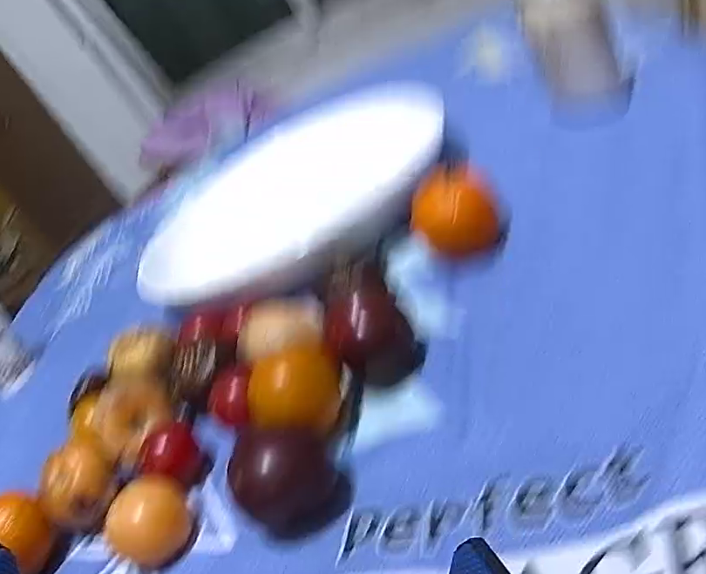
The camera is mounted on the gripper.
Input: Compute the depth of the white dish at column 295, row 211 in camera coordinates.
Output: Around 40.5 centimeters.
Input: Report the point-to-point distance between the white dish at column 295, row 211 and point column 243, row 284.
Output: Around 13.2 centimeters.
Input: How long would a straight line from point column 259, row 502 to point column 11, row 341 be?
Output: Around 41.5 centimeters.
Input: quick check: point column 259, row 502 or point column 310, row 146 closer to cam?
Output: Point column 259, row 502.
